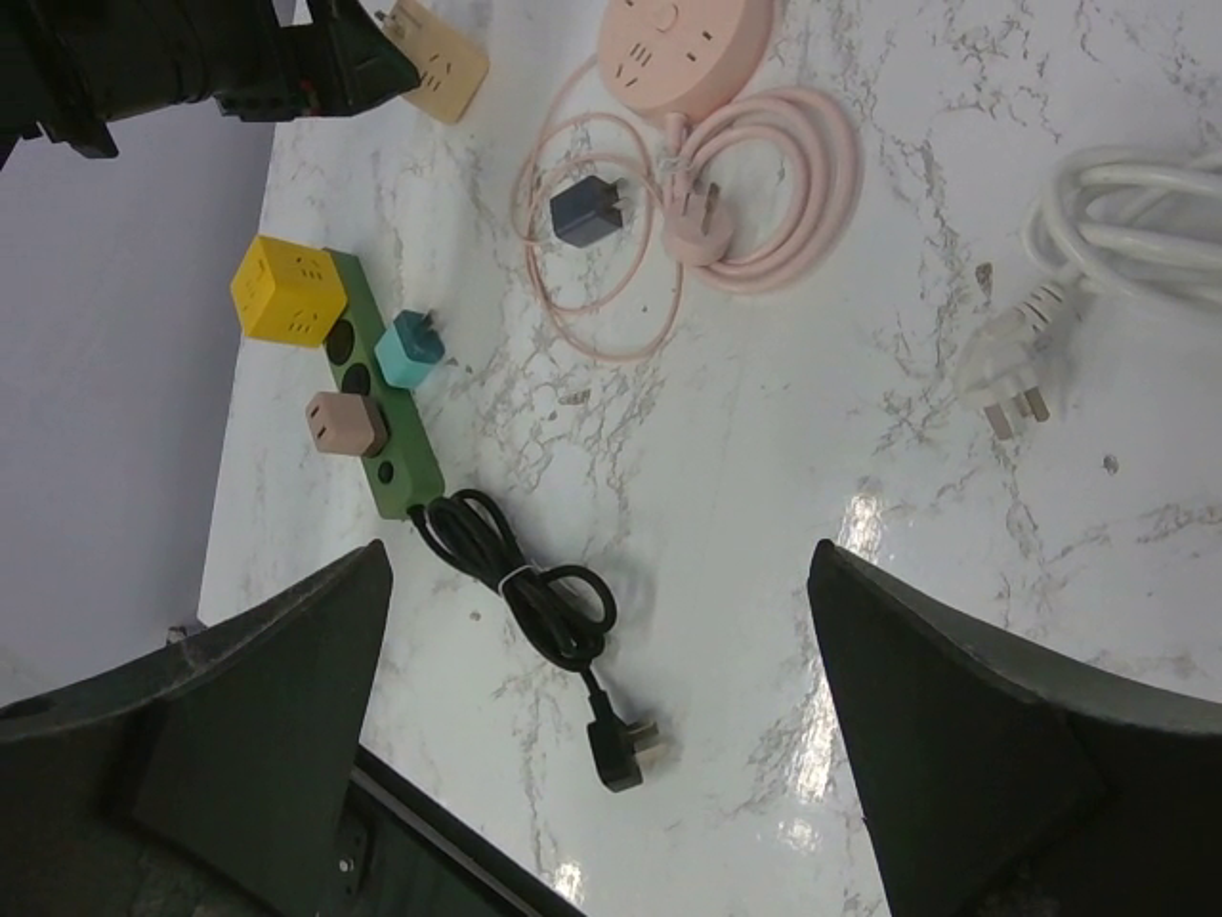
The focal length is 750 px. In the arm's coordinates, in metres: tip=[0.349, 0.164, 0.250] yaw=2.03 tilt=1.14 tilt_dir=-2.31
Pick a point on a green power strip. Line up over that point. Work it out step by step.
Green power strip: pixel (405, 476)
Spot straight below the gripper: (931, 565)
Gap right in the picture ≈ -0.344 m
Gap up in the picture ≈ 0.067 m
Picture right, in the arm's axes = (cos(yaw), sin(yaw)) = (cos(2.03), sin(2.03)) = (-0.443, 0.896)
Picture up, in the arm's axes = (-sin(yaw), cos(yaw)) = (-0.896, -0.443)
Move = gap right × picture right + gap up × picture up = -0.344 × (-0.443, 0.896) + 0.067 × (-0.896, -0.443) = (0.092, -0.338) m
New position = tip + move = (0.349, 0.164) + (0.092, -0.338) = (0.441, -0.174) m
Length of the move = √(0.092² + (-0.338)²) = 0.350 m
Lined up already (within 0.02 m)? 0.350 ≥ 0.02, so no
